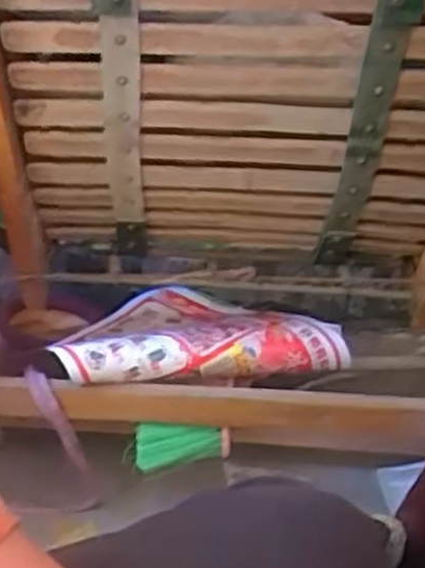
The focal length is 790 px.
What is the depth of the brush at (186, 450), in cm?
82.0
